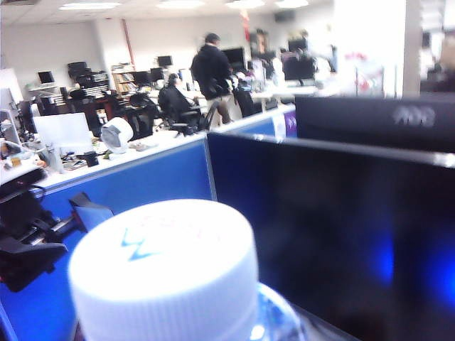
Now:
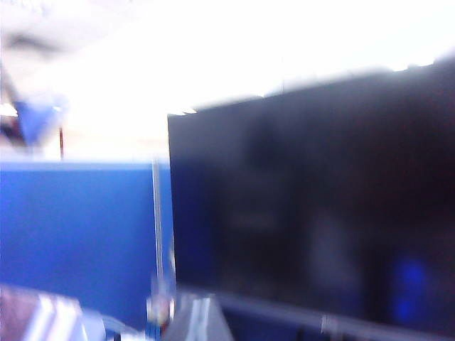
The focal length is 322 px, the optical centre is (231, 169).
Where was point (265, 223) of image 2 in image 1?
[296, 252]
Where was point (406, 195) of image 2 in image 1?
[417, 275]
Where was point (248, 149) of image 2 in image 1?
[280, 189]
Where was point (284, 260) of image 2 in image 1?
[311, 283]
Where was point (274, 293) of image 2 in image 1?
[303, 303]
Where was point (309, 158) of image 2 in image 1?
[334, 215]
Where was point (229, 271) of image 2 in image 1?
[268, 274]
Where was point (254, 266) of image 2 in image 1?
[288, 279]
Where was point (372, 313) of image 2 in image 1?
out of view
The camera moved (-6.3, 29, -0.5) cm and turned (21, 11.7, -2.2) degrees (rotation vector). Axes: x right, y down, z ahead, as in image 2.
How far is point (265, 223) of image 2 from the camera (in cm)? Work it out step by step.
In image 1: (296, 252)
Lens distortion: small
With the camera's turn undone = (296, 252) rotated by (-21, -11.7, 2.2) degrees = (228, 397)
Shift in y = 397 - 223 = 174 px
Pixels from centre = 397 - 169 = 228 px
Depth = (focal length · move down - pixels from centre · move ahead) / shift = (322 · 29 - 228 · (-0.5)) / 174 = (9338 - (-114)) / 174 = 9452 / 174 = 54.3 cm
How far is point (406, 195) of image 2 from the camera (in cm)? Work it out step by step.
In image 1: (417, 275)
Lens distortion: small
With the camera's turn undone = (417, 275) rotated by (-21, -11.7, 2.2) degrees = (359, 419)
Shift in y = 419 - 195 = 224 px
Pixels from centre = 419 - 169 = 250 px
Depth = (focal length · move down - pixels from centre · move ahead) / shift = (322 · 29 - 250 · (-0.5)) / 224 = (9338 - (-125)) / 224 = 9463 / 224 = 42.2 cm
